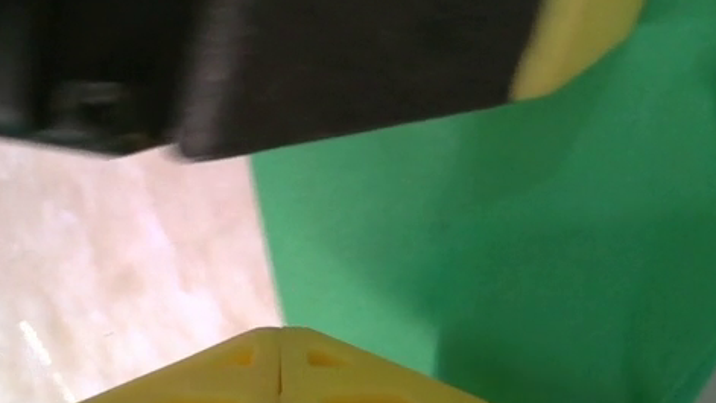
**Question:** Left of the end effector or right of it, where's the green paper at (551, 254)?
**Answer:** Right

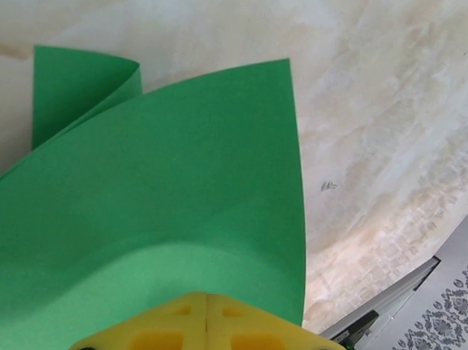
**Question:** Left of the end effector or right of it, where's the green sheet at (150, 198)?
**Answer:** Left

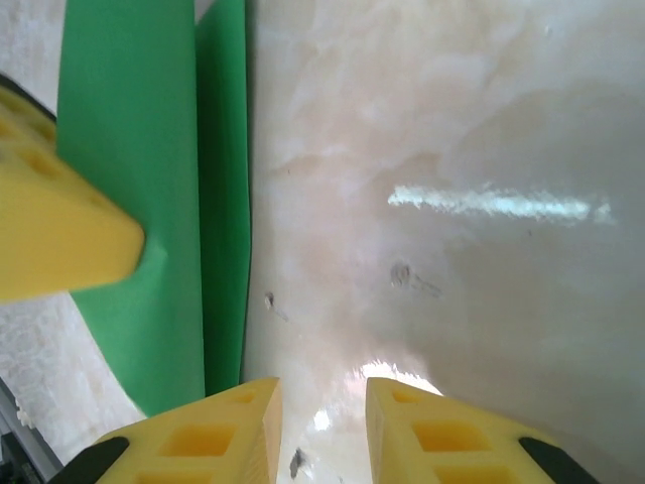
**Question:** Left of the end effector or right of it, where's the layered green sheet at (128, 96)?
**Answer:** Left

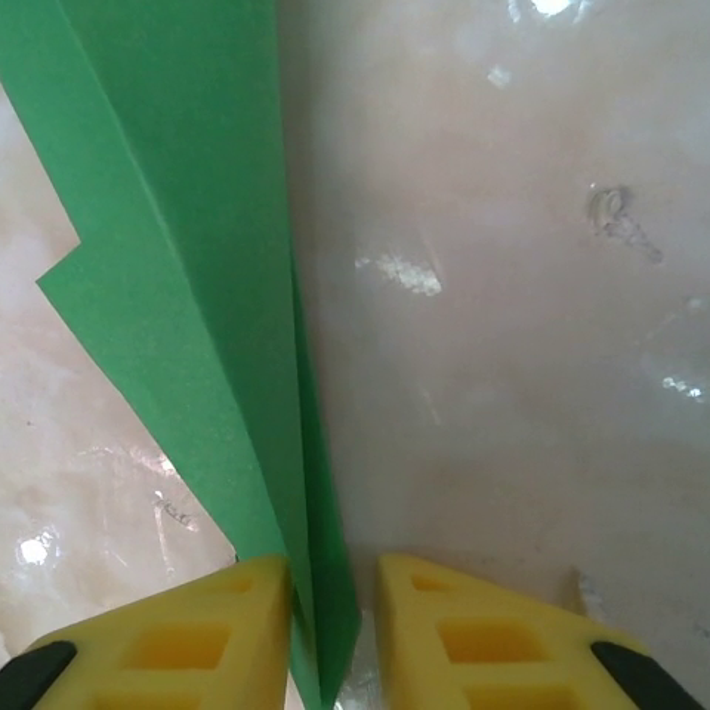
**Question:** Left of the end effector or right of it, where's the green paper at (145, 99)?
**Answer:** Left

